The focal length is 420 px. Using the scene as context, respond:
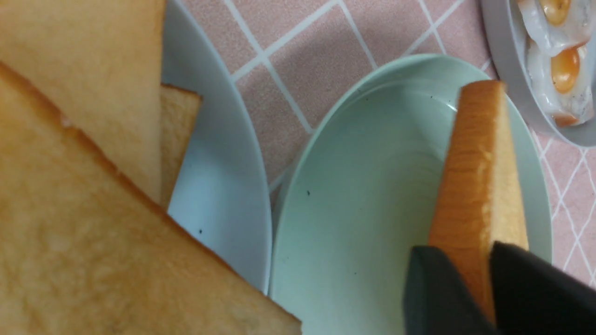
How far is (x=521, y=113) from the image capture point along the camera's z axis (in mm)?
253

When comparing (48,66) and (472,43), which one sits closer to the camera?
(48,66)

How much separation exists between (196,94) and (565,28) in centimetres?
25.4

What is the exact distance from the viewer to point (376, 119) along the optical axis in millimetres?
189

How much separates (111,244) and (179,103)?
5.1cm

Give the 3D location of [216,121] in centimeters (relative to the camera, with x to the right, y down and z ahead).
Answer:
(-2.6, -1.6, 13.2)

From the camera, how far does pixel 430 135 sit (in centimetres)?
21.1

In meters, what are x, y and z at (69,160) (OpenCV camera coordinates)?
(-0.040, -0.002, 0.073)

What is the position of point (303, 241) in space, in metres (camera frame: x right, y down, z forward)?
(0.001, 0.027, 0.164)

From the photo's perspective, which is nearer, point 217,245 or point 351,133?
point 217,245

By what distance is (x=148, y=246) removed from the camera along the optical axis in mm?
79

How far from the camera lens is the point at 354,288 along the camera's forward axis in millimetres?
180

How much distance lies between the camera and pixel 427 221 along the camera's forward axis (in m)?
0.209

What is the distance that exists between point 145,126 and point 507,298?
0.098 metres

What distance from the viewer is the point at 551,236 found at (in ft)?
0.783

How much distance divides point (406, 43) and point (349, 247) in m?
0.104

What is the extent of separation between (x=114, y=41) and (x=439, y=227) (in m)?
0.096

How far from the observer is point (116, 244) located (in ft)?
0.250

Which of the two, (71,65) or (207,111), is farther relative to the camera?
(207,111)

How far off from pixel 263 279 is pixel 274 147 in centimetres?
5.1

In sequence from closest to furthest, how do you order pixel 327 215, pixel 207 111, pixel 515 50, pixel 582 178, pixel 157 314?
pixel 157 314
pixel 207 111
pixel 327 215
pixel 515 50
pixel 582 178

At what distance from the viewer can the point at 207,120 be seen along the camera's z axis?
13.2cm

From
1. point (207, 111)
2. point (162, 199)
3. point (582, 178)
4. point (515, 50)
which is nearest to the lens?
point (162, 199)
